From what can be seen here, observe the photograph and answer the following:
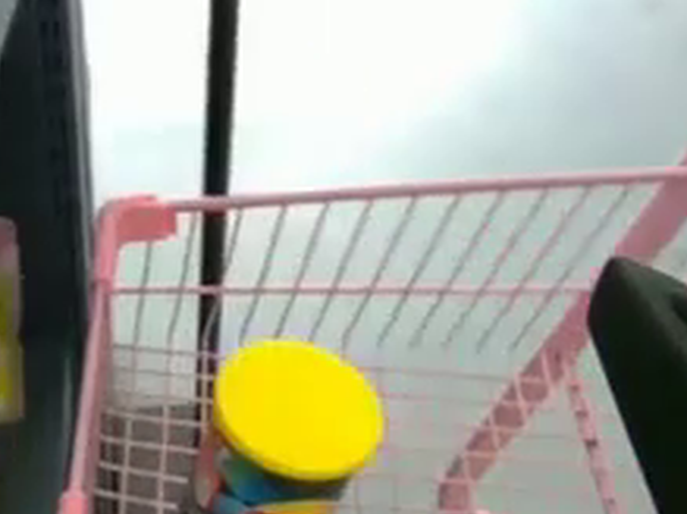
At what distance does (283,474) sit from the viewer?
402 millimetres

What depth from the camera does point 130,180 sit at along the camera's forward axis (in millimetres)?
1878

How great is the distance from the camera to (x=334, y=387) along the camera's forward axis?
0.44m

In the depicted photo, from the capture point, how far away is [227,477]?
41.6 cm

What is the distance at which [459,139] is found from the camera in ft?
6.87
